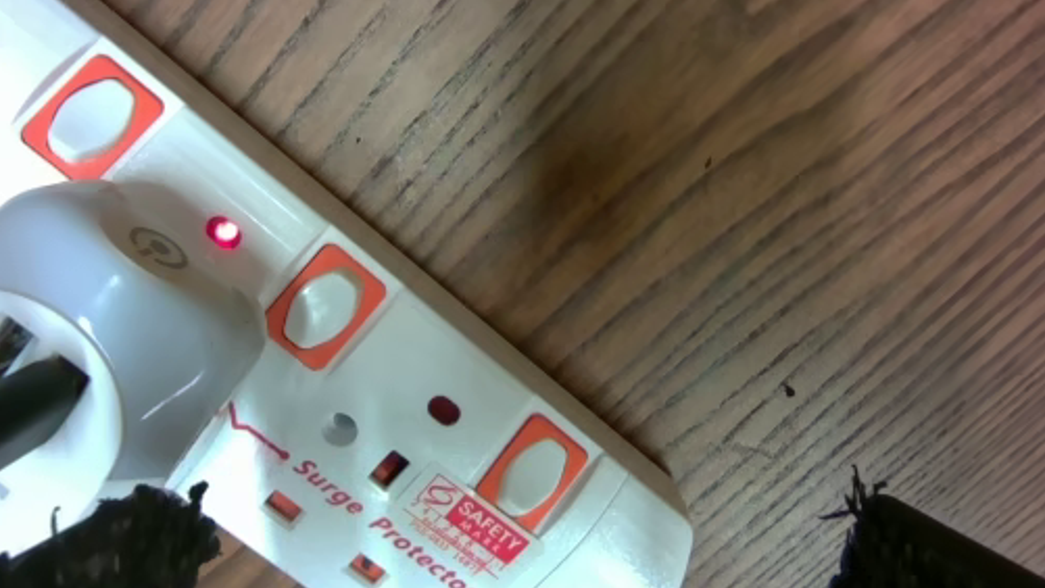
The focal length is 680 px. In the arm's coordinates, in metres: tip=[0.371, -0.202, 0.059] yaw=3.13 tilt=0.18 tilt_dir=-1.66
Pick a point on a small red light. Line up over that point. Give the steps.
Small red light: pixel (224, 230)
Spot straight below the gripper: (523, 391)
Offset right in the picture ≈ -0.057 m
Offset up in the picture ≈ 0.034 m
Picture right, in the arm's axes = (cos(yaw), sin(yaw)) = (cos(3.13), sin(3.13)) = (-1.000, 0.012)
Picture up, in the arm's axes = (-sin(yaw), cos(yaw)) = (-0.012, -1.000)
Move = offset right × picture right + offset up × picture up = -0.057 × (-1.000, 0.012) + 0.034 × (-0.012, -1.000) = (0.057, -0.035) m
New position = tip + move = (0.371, -0.202) + (0.057, -0.035) = (0.428, -0.237) m
Length of the move = √(0.057² + (-0.035)²) = 0.067 m
Lined up to begin with (within 0.02 m)? 0.067 ≥ 0.02, so no
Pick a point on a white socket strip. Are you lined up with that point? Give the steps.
White socket strip: pixel (422, 480)
Spot straight below the gripper: (523, 391)
Offset right in the picture ≈ -0.021 m
Offset up in the picture ≈ -0.017 m
Picture right, in the arm's axes = (cos(yaw), sin(yaw)) = (cos(3.13), sin(3.13)) = (-1.000, 0.012)
Picture up, in the arm's axes = (-sin(yaw), cos(yaw)) = (-0.012, -1.000)
Move = offset right × picture right + offset up × picture up = -0.021 × (-1.000, 0.012) + (-0.017) × (-0.012, -1.000) = (0.021, 0.017) m
New position = tip + move = (0.371, -0.202) + (0.021, 0.017) = (0.392, -0.185) m
Length of the move = √(0.021² + 0.017²) = 0.027 m
Lined up (within 0.02 m)? 0.027 ≥ 0.02, so no
